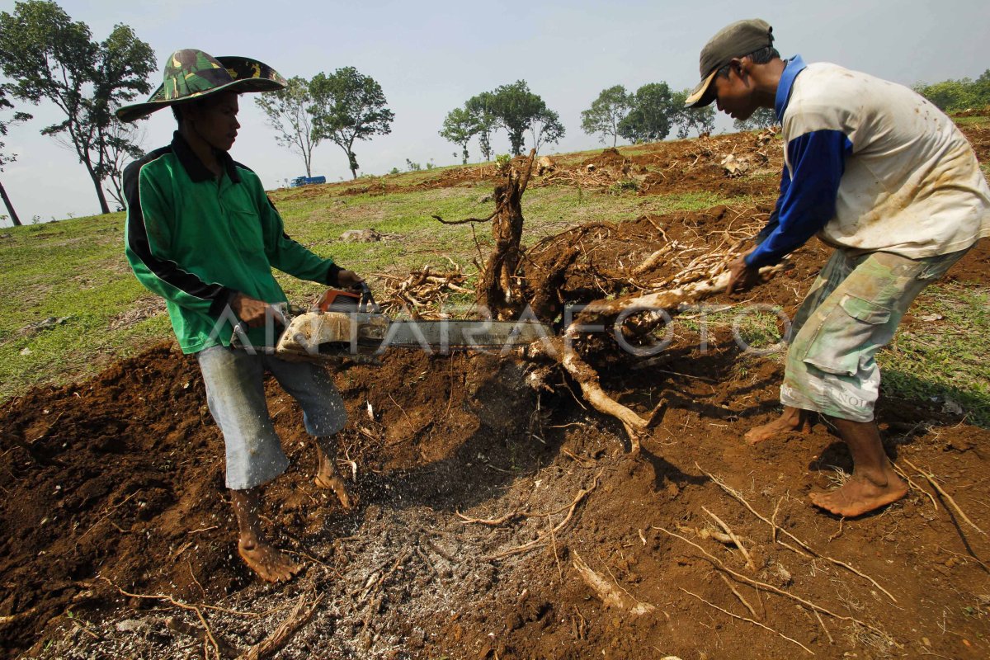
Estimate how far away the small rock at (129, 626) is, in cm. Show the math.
Edges: (115, 624), (147, 625)
Physical span ≈ 12.5 cm
Apparent span = √((147 − 115)² + (625 − 624)²) = 32 px
Focal length ≈ 480 px
Depth = focal length × physical span ÷ apparent span = 480 × 12.5 ÷ 32 = 187.5 cm
